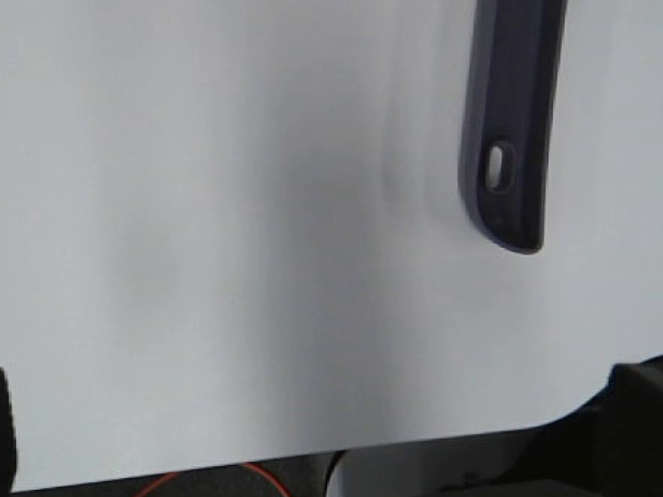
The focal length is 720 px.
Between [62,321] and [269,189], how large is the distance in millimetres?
101

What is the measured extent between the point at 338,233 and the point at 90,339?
0.11 m

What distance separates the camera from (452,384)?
1.048ft

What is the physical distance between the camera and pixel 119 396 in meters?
0.30

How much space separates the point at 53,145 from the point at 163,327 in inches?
3.40

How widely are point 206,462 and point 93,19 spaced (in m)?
0.19

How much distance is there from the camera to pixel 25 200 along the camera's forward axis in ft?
0.95

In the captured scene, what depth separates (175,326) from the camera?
30.2 cm

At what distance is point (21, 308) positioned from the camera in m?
0.29

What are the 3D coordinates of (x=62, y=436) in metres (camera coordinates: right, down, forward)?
(-0.112, 0.078, 0.302)

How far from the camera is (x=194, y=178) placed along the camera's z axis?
0.972 ft

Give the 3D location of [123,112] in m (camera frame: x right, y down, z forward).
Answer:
(-0.084, -0.055, 0.290)

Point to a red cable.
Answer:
(141,494)

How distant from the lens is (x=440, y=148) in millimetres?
307

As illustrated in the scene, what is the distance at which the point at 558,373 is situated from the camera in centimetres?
32.5
